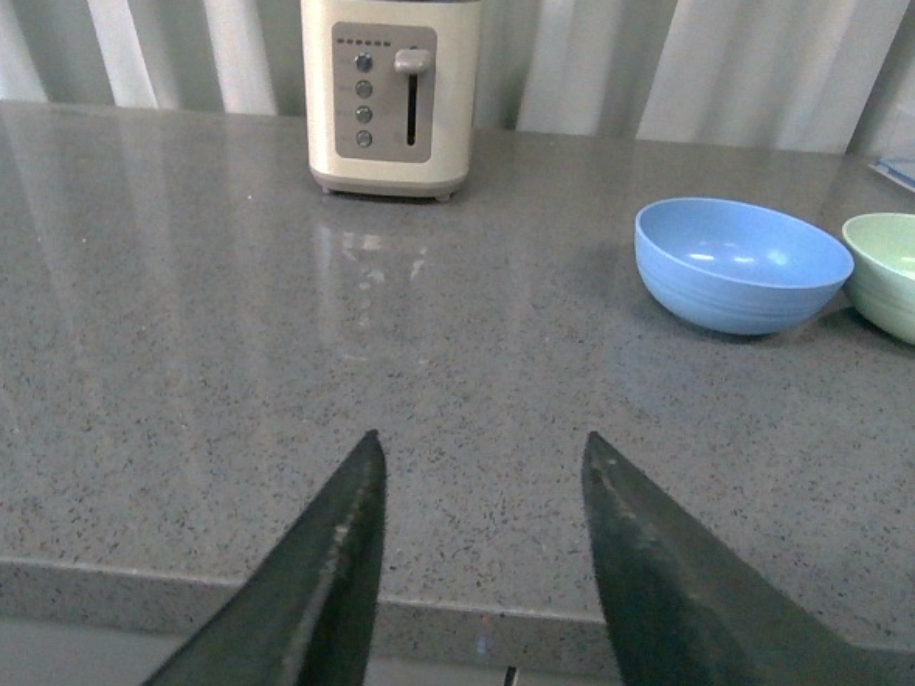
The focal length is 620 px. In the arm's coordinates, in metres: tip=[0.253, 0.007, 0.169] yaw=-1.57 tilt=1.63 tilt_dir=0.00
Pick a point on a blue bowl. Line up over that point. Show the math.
Blue bowl: pixel (754, 258)
Where the gripper would land: below the picture
Gap right in the picture ≈ 0.237 m
Gap up in the picture ≈ 0.333 m
Picture right, in the arm's axes = (cos(yaw), sin(yaw)) = (cos(-1.57), sin(-1.57)) = (0.001, -1.000)
Picture up, in the arm's axes = (-sin(yaw), cos(yaw)) = (1.000, 0.001)
Move = gap right × picture right + gap up × picture up = 0.237 × (0.001, -1.000) + 0.333 × (1.000, 0.001) = (0.333, -0.237) m
New position = tip + move = (0.253, 0.007) + (0.333, -0.237) = (0.586, -0.230) m
Length of the move = √(0.333² + (-0.237)²) = 0.409 m
Lined up already (within 0.02 m)? 0.409 ≥ 0.02, so no
